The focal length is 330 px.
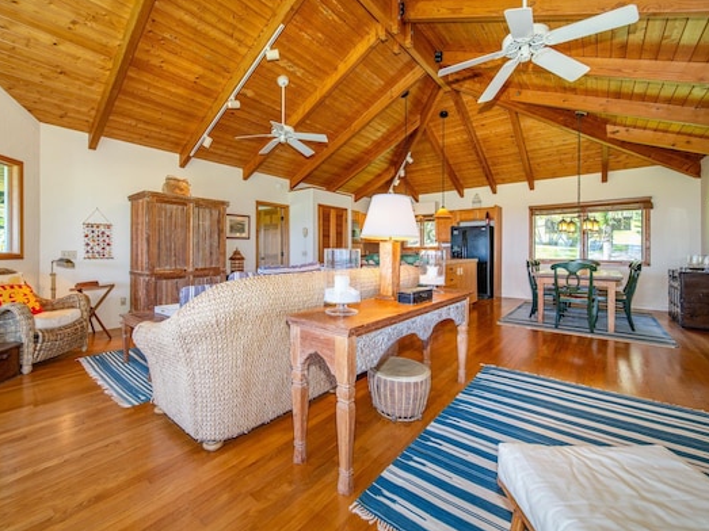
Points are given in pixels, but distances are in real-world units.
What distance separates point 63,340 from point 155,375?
190 centimetres

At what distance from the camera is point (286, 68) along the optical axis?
14.2ft

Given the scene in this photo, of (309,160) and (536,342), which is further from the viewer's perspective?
(309,160)

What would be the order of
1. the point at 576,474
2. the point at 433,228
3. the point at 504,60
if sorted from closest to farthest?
the point at 576,474
the point at 504,60
the point at 433,228

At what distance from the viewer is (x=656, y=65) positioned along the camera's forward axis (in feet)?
11.8

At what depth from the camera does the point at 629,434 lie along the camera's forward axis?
89.2 inches

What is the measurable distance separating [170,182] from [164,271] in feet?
4.39

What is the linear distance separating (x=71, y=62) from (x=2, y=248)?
2.26 metres

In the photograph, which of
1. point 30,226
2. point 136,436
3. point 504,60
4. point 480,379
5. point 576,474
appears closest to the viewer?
point 576,474

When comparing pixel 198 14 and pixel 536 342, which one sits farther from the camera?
pixel 536 342

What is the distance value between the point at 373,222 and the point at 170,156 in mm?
4580

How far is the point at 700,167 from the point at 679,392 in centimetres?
553

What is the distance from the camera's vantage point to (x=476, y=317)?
5898 mm

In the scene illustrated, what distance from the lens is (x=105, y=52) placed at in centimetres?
332

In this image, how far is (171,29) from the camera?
10.9 feet

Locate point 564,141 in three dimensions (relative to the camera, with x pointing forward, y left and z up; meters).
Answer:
(6.68, -3.99, 2.41)

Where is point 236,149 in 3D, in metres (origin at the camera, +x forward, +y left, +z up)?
(5.66, 2.17, 2.11)

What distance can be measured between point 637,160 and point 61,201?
9.85 meters

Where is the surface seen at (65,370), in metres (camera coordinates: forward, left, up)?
(2.92, 2.82, -1.02)

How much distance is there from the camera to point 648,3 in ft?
9.25

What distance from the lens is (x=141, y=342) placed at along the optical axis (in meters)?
2.02

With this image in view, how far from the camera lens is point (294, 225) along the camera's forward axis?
7.29m

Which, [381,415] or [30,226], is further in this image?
[30,226]
